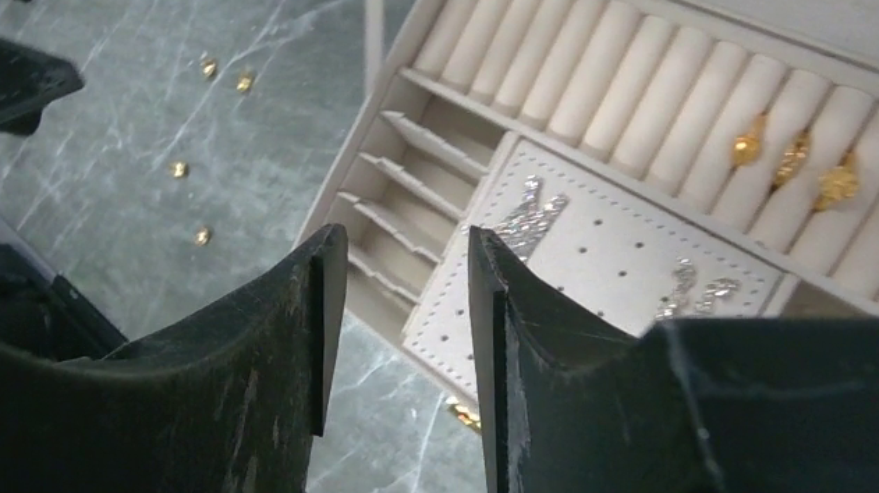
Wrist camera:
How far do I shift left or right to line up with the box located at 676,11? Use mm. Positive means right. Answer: 93
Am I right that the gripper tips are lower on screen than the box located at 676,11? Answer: yes
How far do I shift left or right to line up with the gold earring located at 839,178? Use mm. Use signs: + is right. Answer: 133
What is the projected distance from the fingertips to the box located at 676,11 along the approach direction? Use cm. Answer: 10
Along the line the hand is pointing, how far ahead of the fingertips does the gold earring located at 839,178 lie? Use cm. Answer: 4
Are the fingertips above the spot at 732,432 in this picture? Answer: yes
